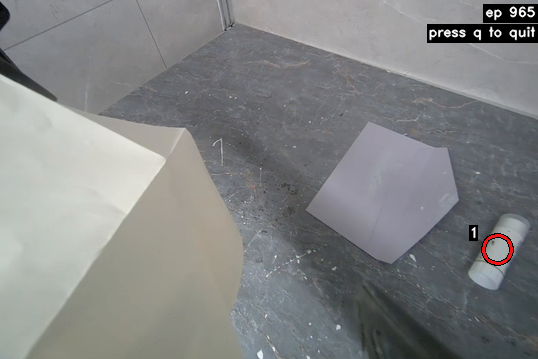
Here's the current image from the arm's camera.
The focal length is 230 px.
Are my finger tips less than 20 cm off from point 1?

No

